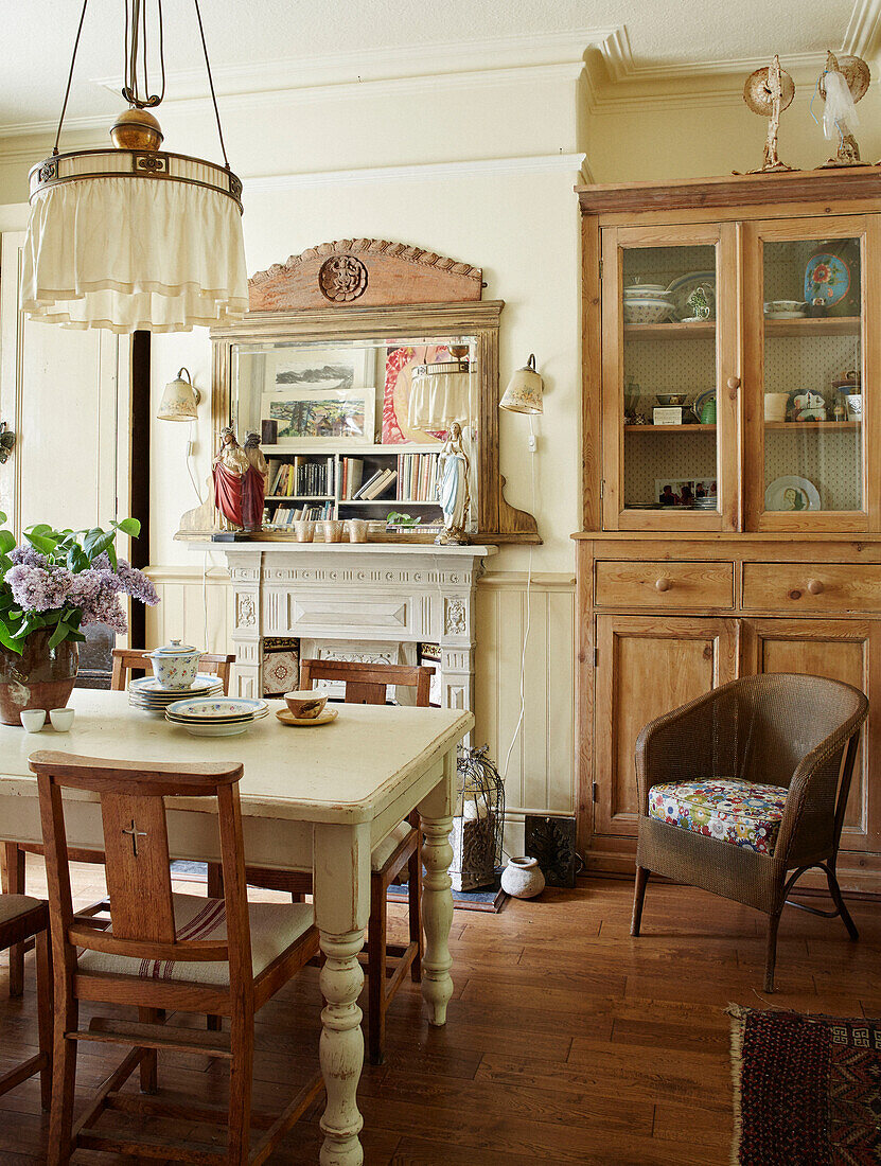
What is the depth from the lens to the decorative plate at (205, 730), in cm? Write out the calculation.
Edges: (174, 726), (250, 726)
Actual size across the line of sight ≈ 17.4 cm
Size in the image = 250 - 174 = 76 px
Focal length ≈ 950 px
Distance from the camera = focal length * actual size / size in the image = 950 * 17.4 / 76 = 217.5 cm
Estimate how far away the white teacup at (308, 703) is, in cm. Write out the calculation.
Edges: (284, 699), (328, 699)
Actual size across the line of sight ≈ 10.7 cm
Size in the image = 328 - 284 = 44 px
Distance from the camera = focal length * actual size / size in the image = 950 * 10.7 / 44 = 231.0 cm
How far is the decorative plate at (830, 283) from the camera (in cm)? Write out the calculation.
Edges: (827, 253), (827, 306)
Actual size across the line of sight ≈ 19.0 cm
Size in the image = 306 - 253 = 53 px
Distance from the camera = focal length * actual size / size in the image = 950 * 19.0 / 53 = 340.6 cm
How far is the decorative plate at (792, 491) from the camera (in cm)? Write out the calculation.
Edges: (764, 493), (819, 494)
Actual size across the line of sight ≈ 19.6 cm
Size in the image = sqrt((819 - 764)^2 + (494 - 493)^2) = 55 px
Distance from the camera = focal length * actual size / size in the image = 950 * 19.6 / 55 = 338.5 cm
